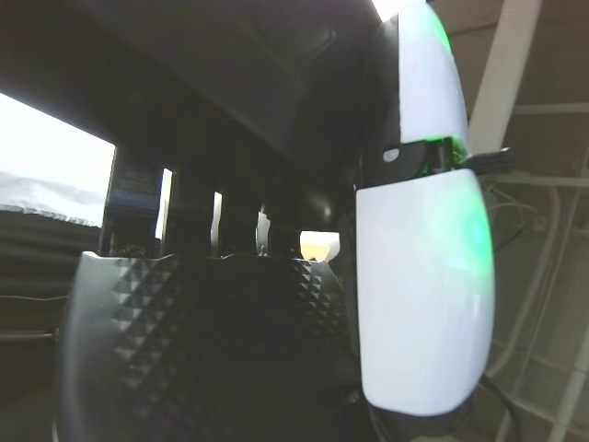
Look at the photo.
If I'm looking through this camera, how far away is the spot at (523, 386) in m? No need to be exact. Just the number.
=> 1.8
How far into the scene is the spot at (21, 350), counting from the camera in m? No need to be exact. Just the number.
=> 0.5
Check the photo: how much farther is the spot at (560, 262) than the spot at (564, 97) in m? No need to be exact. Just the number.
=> 0.3
